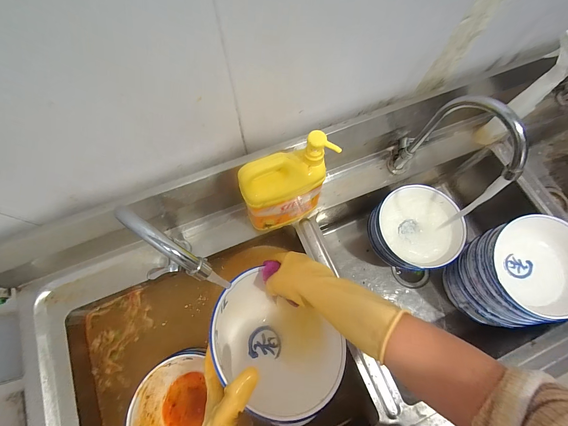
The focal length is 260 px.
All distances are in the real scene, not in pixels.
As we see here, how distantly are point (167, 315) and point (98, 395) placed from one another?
190mm

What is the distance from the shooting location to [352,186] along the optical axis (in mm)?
628

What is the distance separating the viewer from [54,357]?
509mm

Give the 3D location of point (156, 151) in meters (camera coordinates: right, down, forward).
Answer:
(-0.210, -0.102, 0.436)

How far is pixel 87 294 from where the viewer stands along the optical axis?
55.1 cm

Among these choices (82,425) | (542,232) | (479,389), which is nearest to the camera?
(479,389)

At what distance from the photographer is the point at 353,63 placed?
1.583 feet

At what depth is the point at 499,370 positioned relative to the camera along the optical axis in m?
0.247

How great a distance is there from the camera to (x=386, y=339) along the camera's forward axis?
0.295 m

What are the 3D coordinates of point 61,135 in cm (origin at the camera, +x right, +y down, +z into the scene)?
(-30.5, -10.6, 36.1)

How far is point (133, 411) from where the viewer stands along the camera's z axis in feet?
1.622

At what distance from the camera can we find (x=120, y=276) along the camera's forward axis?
558 millimetres

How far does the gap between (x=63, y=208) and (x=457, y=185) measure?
984mm

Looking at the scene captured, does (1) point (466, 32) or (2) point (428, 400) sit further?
(1) point (466, 32)

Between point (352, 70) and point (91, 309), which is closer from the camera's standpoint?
point (352, 70)

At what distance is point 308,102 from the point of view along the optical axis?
19.27 inches

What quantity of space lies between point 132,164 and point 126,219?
18.7 centimetres

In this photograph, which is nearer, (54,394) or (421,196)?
(54,394)

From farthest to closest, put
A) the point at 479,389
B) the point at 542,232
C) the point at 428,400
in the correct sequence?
the point at 542,232 > the point at 428,400 > the point at 479,389

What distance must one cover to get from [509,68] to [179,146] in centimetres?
72.1

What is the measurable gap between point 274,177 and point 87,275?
462 mm

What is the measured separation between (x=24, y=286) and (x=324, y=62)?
0.727 meters

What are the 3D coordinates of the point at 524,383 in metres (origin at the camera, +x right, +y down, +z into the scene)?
(0.211, 0.150, 0.232)
